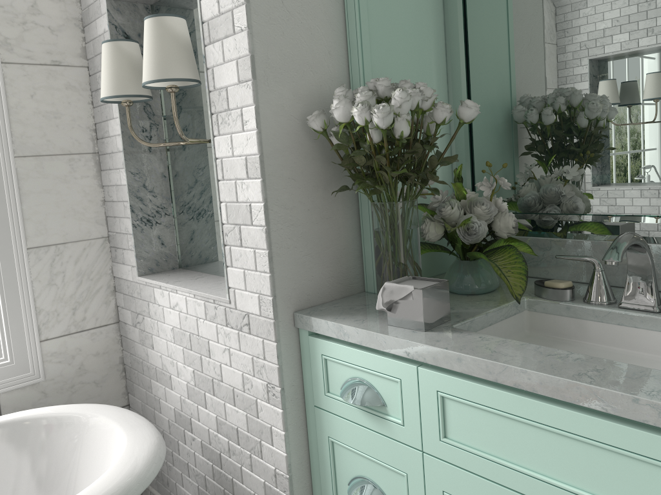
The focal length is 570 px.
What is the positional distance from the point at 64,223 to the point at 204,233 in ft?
2.08

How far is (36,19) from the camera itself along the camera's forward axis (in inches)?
90.0

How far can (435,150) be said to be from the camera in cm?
198

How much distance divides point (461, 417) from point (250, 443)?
0.82 metres

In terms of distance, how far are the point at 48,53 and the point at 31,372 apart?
1.29 m

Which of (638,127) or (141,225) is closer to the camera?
(638,127)

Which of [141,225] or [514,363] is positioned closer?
[514,363]

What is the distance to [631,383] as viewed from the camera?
1010mm

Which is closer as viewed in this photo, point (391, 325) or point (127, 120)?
point (391, 325)

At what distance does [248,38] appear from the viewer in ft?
5.03

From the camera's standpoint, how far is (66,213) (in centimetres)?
239

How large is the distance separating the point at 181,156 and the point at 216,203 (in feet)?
1.00

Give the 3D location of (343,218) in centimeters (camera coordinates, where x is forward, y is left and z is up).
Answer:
(178, -4, 1)

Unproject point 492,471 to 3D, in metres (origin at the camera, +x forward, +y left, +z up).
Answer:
(1.21, -0.34, -0.52)

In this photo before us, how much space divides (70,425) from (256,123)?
50.8 inches

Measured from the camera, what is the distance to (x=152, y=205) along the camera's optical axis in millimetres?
2339

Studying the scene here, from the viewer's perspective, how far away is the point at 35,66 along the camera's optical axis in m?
2.29

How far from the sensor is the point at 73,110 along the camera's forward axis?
239 centimetres

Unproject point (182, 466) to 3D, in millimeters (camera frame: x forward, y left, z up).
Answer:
(2234, 579, -950)

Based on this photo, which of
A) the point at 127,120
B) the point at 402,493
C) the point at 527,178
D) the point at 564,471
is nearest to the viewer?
the point at 564,471

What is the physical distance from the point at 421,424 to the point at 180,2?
5.60 feet

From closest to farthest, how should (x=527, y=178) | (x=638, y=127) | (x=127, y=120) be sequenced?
(x=638, y=127) → (x=527, y=178) → (x=127, y=120)

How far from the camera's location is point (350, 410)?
1537 mm
